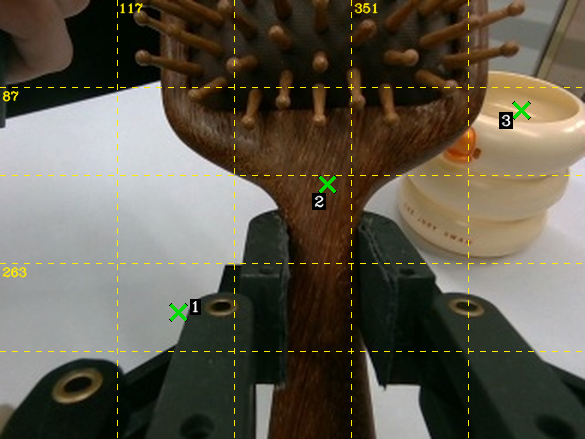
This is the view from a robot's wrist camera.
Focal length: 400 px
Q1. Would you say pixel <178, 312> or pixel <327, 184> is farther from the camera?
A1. Pixel <178, 312>

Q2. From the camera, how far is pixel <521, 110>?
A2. Roughly 10.9 inches

